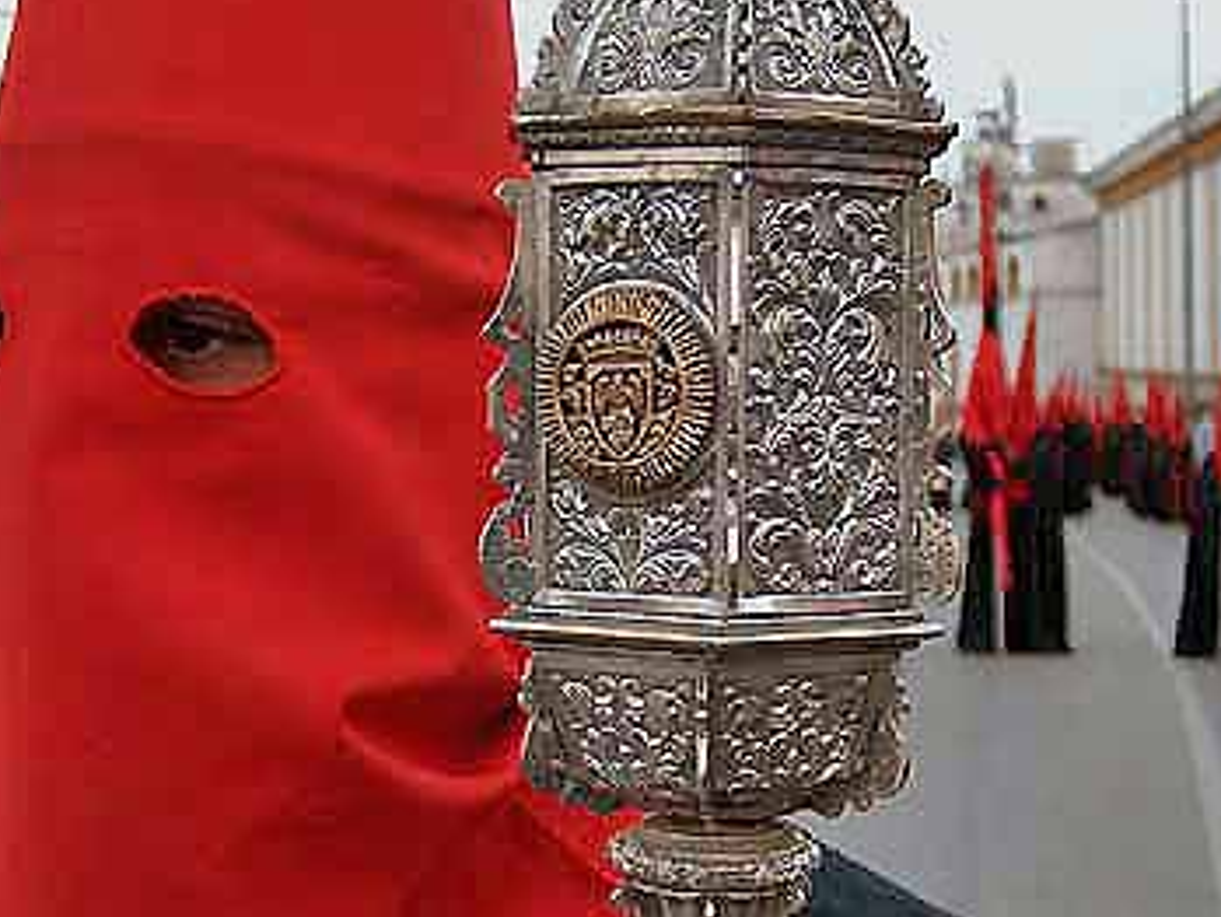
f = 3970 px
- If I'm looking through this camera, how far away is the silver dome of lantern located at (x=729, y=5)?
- 5.0 feet
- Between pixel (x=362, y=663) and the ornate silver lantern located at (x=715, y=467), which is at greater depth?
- pixel (x=362, y=663)
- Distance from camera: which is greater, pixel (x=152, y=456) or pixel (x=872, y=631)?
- pixel (x=152, y=456)
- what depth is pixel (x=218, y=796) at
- 6.0 feet
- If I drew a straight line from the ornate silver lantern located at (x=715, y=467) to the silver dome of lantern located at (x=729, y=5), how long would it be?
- 0.6 feet
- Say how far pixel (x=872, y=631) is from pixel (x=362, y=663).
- 1.2 feet
